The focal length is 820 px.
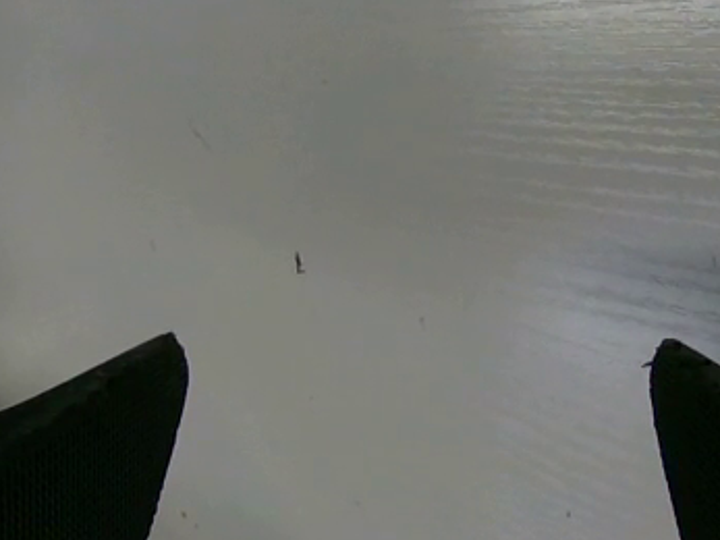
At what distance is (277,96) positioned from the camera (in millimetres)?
257

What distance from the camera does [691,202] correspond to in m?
0.160

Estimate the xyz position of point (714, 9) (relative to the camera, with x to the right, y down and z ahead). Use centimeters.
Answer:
(6.6, -4.9, 14.5)

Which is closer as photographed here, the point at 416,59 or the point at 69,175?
the point at 416,59

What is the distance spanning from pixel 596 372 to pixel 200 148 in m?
0.173

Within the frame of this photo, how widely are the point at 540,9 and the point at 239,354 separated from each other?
0.639ft

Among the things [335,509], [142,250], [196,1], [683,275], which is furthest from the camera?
[142,250]

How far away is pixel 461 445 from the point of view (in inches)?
9.37

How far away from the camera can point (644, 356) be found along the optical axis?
18.0 cm

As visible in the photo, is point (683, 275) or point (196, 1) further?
point (196, 1)

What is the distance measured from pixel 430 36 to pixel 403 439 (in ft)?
0.413

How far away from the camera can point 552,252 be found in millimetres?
191

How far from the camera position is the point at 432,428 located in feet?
0.808

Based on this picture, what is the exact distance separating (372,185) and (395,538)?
4.88 inches

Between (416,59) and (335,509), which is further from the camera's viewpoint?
(335,509)

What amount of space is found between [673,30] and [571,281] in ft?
0.206

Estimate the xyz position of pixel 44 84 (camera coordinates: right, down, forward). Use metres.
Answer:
(-0.146, -0.087, 0.393)

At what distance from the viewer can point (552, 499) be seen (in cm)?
21.6

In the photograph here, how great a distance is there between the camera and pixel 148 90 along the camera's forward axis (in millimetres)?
320

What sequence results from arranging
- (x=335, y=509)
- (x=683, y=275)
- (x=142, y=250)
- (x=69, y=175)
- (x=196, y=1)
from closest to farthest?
(x=683, y=275) < (x=196, y=1) < (x=335, y=509) < (x=142, y=250) < (x=69, y=175)

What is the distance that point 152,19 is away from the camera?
301 mm

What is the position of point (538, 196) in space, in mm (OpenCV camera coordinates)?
(42, -17, 190)

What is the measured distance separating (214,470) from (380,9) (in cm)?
23.6
